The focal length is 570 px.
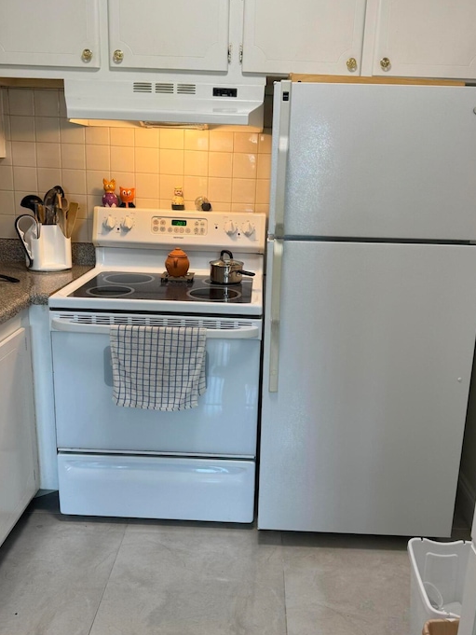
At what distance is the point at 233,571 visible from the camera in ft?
6.75

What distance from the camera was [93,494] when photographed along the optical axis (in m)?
2.25

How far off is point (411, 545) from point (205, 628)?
69 cm

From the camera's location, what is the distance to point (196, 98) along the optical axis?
85.9 inches

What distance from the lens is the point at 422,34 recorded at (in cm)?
207

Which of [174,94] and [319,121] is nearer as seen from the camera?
[319,121]

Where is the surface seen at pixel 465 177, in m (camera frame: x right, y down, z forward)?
(0.73, -0.45, 1.82)

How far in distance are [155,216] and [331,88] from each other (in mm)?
1049

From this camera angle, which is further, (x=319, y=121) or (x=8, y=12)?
(x=8, y=12)

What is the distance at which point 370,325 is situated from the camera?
1946mm

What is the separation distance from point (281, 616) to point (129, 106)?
74.2 inches

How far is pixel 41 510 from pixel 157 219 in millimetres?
1309

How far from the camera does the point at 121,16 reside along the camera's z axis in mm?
2122

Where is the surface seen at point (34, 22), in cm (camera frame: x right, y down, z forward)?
(-76, -110, 214)

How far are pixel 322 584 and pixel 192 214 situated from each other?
156 cm

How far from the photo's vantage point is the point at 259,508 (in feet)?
7.14

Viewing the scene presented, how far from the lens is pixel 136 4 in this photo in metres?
2.11

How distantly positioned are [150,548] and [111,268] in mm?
1197

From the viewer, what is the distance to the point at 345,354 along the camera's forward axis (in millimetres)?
1977

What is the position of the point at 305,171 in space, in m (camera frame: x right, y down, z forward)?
(0.22, -0.47, 1.82)

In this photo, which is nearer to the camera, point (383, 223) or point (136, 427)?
point (383, 223)
